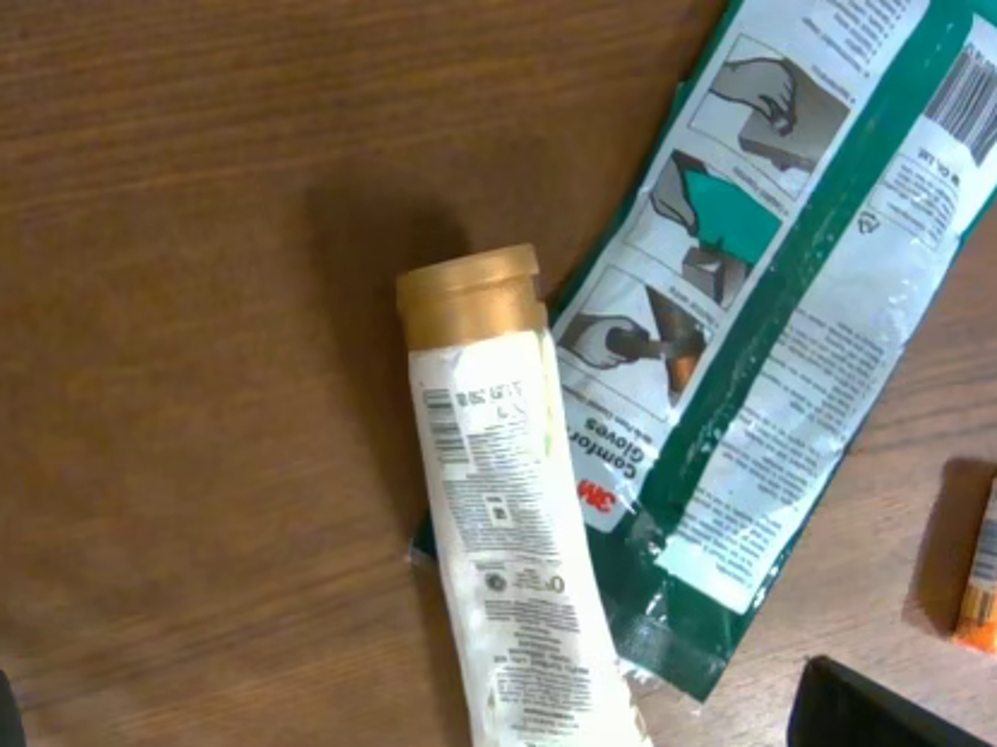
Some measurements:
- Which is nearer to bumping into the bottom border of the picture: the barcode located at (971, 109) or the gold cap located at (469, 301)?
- the gold cap
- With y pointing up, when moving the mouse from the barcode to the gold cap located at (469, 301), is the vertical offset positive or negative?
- negative
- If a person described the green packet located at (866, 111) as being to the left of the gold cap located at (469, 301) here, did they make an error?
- yes
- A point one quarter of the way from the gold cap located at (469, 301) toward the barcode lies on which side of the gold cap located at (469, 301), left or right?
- right
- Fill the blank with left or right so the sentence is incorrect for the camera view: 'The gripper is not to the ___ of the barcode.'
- left
